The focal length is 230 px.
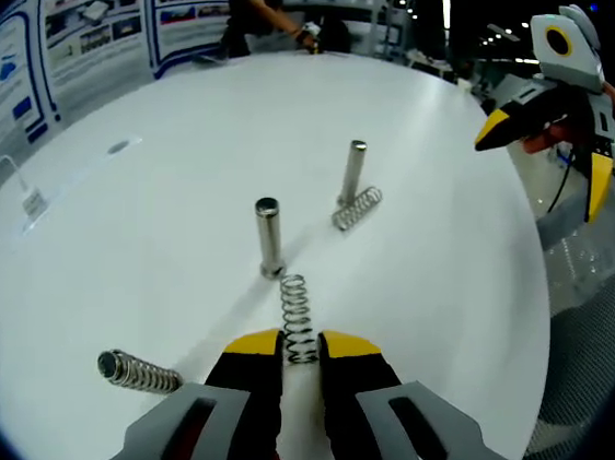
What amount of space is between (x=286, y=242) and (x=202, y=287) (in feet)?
0.219

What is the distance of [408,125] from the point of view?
34.5 centimetres

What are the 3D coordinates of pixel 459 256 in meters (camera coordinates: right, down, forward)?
(0.129, 0.023, 0.166)

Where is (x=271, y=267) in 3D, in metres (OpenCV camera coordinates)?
(-0.022, 0.023, 0.140)

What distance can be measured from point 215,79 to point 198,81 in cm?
5.5

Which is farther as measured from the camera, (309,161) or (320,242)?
(309,161)

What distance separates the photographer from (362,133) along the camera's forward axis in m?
0.297

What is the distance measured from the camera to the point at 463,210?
0.677 feet

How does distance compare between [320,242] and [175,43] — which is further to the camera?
[175,43]

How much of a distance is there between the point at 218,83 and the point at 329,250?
1.894 ft

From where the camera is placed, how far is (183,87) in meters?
0.488

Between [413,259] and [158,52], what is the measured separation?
2.327 m

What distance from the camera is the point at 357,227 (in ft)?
0.594

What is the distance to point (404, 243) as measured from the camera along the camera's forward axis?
17.3 cm

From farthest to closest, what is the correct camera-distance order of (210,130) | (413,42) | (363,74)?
(413,42)
(363,74)
(210,130)

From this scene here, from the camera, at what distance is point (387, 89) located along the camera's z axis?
53.4 cm

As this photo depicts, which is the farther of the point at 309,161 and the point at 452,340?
the point at 309,161

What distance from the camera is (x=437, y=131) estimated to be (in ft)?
1.139

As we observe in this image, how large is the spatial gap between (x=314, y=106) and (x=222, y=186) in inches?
9.89

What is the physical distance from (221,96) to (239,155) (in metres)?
0.272

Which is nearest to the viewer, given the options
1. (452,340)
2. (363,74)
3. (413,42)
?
(452,340)

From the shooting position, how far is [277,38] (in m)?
1.109

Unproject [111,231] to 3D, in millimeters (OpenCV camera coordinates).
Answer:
(-181, 3, 158)
